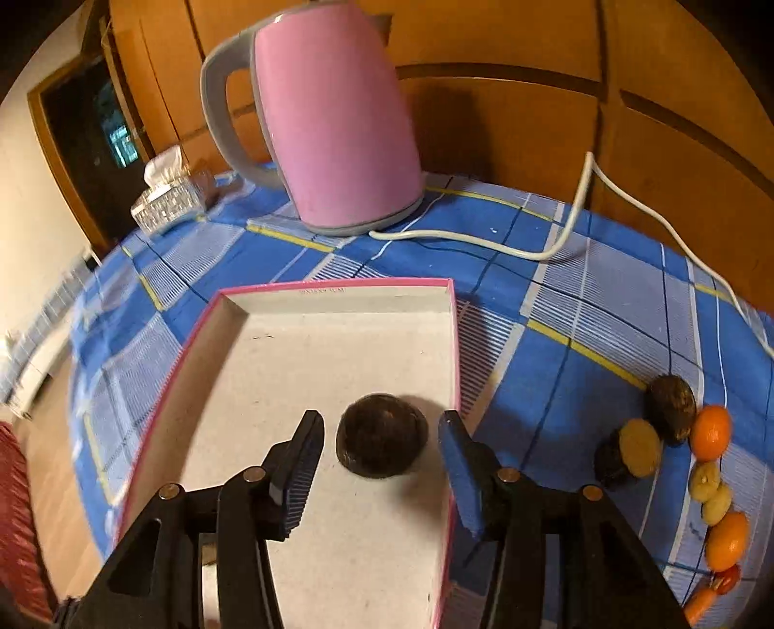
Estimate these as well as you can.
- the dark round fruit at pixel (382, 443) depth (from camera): 5.1 in
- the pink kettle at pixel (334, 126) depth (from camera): 7.9 in
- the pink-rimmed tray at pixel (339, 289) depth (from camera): 7.9 in
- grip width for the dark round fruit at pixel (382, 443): 1.7 in
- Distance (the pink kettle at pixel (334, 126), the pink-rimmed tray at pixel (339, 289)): 5.7 in
